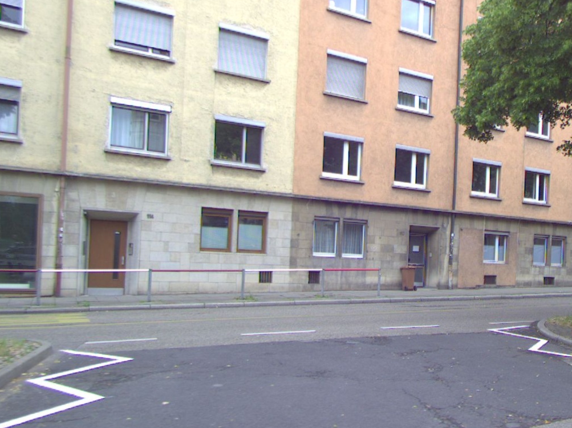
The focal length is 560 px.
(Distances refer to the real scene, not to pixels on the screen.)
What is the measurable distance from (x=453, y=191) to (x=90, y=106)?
13656 mm

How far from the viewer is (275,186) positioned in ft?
64.1

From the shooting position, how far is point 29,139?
16.8m

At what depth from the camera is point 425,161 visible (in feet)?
72.9

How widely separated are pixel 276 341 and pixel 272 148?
11447mm

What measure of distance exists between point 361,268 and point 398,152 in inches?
276

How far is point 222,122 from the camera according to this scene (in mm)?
21773

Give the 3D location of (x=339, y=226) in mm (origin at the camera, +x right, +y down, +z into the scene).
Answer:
(1948, 448, 20443)

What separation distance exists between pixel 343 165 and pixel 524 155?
366 inches

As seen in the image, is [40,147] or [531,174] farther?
[531,174]

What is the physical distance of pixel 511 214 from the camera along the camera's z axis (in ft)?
78.5

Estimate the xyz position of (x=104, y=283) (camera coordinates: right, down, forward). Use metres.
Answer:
(-5.42, 2.04, 17.88)

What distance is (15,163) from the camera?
16.6 metres

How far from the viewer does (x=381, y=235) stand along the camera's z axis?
69.4ft

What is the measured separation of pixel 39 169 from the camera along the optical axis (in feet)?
54.9

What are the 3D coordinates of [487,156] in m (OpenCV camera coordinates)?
(8.64, -2.39, 23.38)

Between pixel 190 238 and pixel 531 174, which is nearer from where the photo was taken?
pixel 190 238

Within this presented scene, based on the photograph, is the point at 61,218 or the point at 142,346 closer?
the point at 142,346

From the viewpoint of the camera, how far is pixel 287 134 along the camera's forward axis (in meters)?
19.9

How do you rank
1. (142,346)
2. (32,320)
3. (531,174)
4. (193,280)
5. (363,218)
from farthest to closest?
(531,174)
(363,218)
(193,280)
(32,320)
(142,346)

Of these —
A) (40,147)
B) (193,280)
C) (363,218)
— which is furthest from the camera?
(363,218)

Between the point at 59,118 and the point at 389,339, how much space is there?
39.7 ft

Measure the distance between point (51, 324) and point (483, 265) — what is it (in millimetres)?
17395
